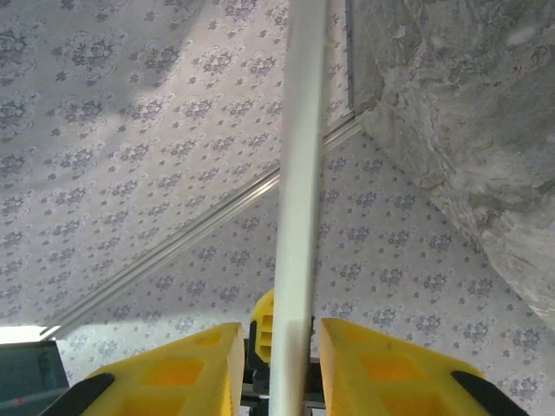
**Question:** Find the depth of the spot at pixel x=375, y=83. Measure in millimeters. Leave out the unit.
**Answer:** 618

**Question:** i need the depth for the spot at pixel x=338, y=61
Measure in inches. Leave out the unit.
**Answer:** 26.1

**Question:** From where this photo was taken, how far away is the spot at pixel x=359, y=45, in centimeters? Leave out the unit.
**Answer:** 58.4

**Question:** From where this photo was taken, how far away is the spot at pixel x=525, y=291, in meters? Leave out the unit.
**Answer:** 0.596

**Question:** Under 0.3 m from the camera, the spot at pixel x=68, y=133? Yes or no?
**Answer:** no

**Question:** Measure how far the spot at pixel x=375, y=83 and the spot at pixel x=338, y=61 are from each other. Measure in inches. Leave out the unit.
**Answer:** 3.8

